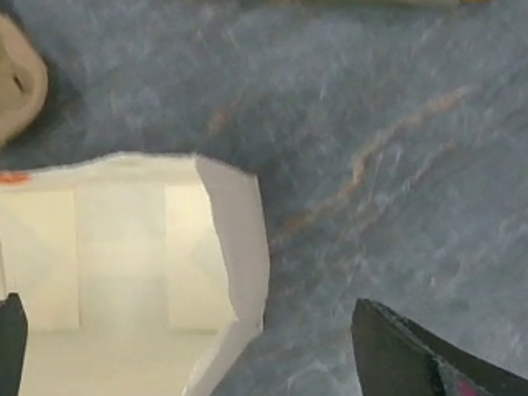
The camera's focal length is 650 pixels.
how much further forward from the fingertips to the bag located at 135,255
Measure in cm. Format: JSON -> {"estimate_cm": 21.7}
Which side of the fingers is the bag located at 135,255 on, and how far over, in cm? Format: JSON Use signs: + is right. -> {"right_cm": -4.2}
